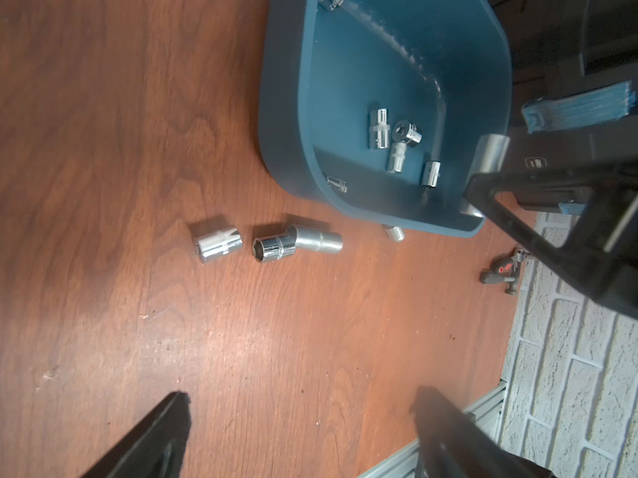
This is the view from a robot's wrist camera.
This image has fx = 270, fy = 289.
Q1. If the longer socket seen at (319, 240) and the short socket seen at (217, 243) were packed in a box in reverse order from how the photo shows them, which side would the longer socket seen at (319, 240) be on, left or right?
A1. left

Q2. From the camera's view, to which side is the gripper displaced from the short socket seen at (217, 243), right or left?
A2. right

